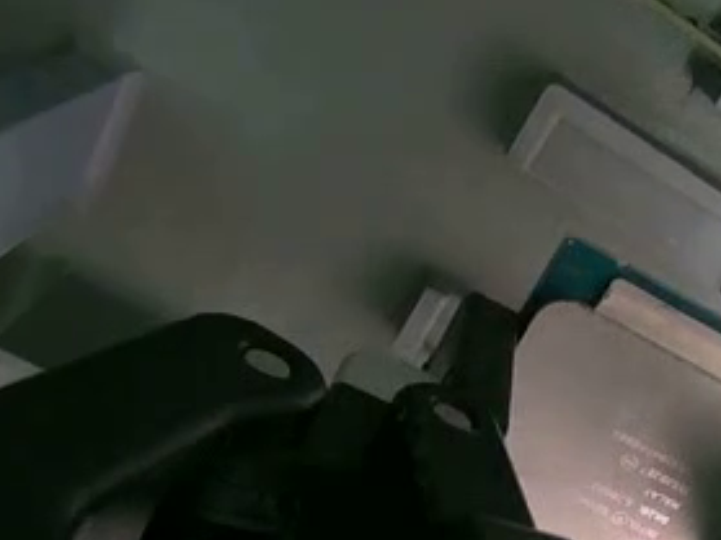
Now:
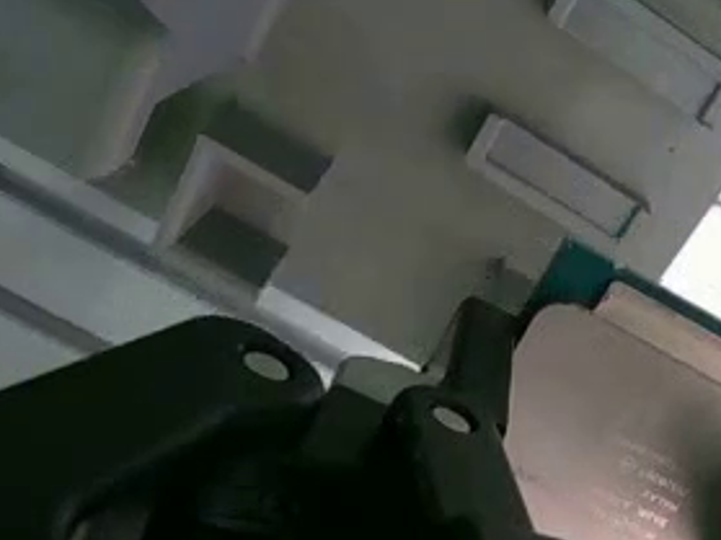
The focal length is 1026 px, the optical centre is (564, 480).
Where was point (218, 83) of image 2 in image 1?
[45, 247]
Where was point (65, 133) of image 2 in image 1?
out of view
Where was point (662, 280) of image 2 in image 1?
hidden
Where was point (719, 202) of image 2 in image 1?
out of view
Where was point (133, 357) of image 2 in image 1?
on the gripper
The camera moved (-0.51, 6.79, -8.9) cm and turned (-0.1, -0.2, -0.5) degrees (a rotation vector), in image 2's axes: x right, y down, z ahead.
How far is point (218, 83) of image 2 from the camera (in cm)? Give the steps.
Same point in image 1: (45, 247)
Lens distortion: small
Without the rotation = (45, 247) rotated by (0.1, 0.2, 0.5) degrees = (51, 241)
Shift in x = 51 - 218 = -167 px
Pixels from centre = 51 - 564 = -513 px
Depth = (focal length × move right - pixels from centre × move ahead) / shift = (1026 × (-0.51) - (-513) × (-8.9)) / (-167) = (-523.26 - 4565.7) / (-167) = -5088.96 / (-167) = 30.5 cm
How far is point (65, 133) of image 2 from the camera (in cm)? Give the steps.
Same point in image 1: out of view, so can't triangulate
Depth by eye ≈ 17.7 cm
